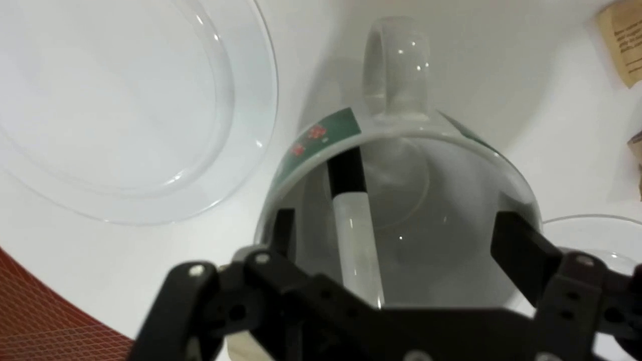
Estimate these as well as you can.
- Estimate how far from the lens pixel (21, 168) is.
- Roughly 9.0 in.
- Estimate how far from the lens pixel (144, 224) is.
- Roughly 9.7 in.
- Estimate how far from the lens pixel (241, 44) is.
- Roughly 7.8 in.
